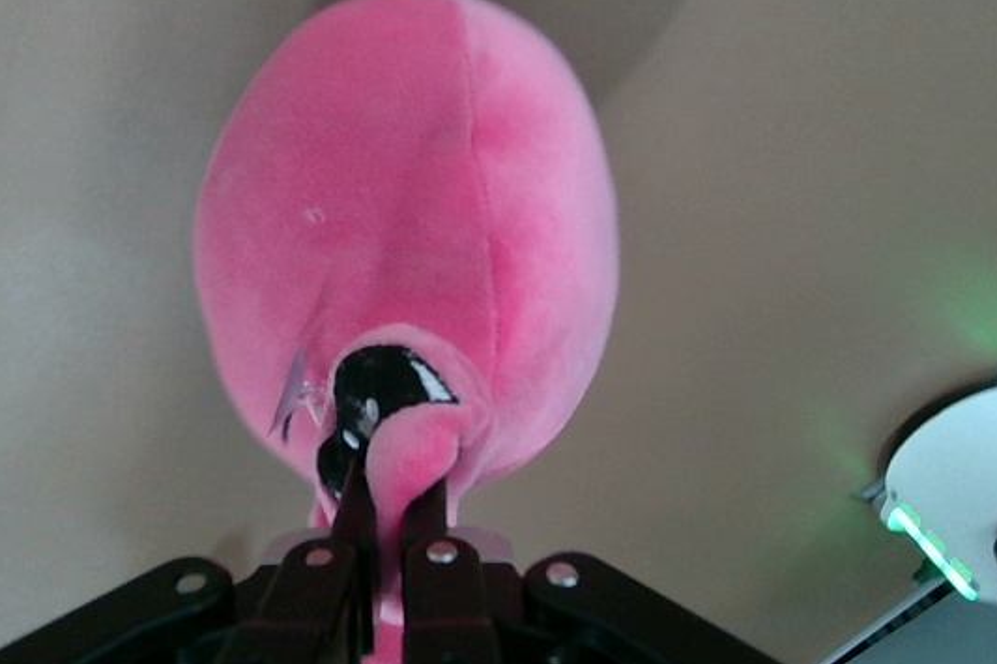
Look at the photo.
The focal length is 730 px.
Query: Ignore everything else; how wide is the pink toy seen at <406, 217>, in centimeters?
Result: 12.6 cm.
